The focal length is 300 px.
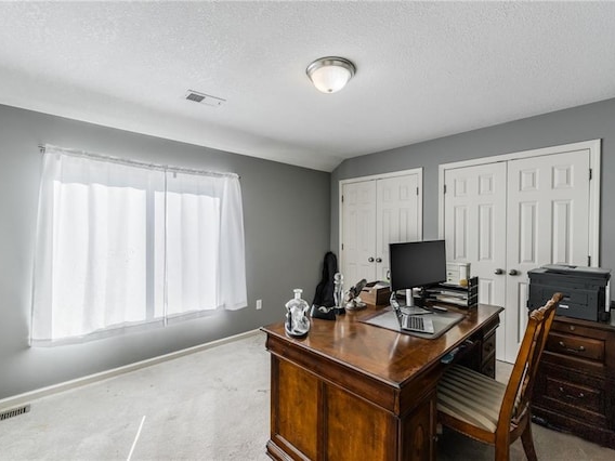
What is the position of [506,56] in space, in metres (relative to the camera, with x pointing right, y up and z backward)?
(1.25, 1.09, -1.86)

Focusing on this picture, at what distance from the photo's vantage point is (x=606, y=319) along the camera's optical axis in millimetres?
1907

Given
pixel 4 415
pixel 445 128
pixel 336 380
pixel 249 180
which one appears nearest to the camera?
pixel 336 380

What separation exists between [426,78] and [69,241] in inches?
122

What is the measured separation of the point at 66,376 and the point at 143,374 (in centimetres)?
58

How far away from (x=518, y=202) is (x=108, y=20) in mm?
3481

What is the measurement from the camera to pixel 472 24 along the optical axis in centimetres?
156

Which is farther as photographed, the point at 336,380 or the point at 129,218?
the point at 129,218

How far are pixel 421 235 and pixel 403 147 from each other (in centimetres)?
115

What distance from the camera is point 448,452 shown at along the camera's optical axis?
1792 millimetres

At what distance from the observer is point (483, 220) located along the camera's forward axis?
3146mm

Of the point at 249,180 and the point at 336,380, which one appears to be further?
the point at 249,180

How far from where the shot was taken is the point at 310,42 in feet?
5.69

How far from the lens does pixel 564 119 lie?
8.75 ft

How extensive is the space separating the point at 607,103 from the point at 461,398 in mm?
2770

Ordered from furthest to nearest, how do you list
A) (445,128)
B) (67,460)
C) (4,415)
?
(445,128) > (4,415) > (67,460)

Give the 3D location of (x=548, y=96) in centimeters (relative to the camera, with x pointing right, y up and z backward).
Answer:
(198, 110, -242)

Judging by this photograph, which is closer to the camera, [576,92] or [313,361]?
[313,361]

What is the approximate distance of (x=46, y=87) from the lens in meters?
2.26

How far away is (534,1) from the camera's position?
4.61 ft

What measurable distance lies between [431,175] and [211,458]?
3.37 meters

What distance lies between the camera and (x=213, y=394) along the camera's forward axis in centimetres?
251

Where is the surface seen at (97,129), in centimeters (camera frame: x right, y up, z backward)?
(-189, 92, -277)
